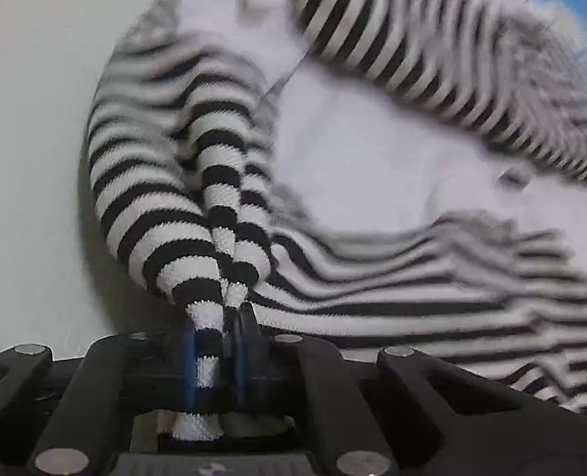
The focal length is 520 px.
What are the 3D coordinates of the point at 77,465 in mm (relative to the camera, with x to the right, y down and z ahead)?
(-27, 30, 58)

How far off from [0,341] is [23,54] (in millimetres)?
156

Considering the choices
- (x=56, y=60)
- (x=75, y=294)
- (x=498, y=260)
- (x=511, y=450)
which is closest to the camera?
(x=511, y=450)

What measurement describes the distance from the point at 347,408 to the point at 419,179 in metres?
0.26

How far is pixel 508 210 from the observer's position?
339 millimetres

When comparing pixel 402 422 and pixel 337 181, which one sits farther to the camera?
pixel 337 181

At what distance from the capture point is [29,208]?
0.21 metres

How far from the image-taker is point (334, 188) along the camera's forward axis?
11.24 inches

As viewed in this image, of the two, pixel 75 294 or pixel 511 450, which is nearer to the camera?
pixel 511 450

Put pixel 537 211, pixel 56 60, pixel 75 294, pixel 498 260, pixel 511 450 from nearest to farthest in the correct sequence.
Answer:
pixel 511 450
pixel 75 294
pixel 56 60
pixel 498 260
pixel 537 211

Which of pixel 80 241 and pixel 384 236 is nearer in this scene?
pixel 80 241

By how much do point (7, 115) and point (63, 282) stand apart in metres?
0.09

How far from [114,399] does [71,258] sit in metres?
0.15

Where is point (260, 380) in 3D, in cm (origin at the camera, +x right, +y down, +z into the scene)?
(-0.6, 2.8, 9.9)

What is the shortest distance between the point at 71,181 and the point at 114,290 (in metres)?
0.06

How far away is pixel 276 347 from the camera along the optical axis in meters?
0.11

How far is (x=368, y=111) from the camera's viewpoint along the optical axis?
0.33m

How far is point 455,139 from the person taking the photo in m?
0.35

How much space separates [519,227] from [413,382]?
0.935ft

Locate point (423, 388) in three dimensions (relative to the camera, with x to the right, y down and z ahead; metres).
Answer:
(0.023, 0.026, 0.084)

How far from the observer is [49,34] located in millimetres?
250

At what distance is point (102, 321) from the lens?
0.20 meters

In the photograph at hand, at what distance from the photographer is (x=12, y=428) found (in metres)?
0.07
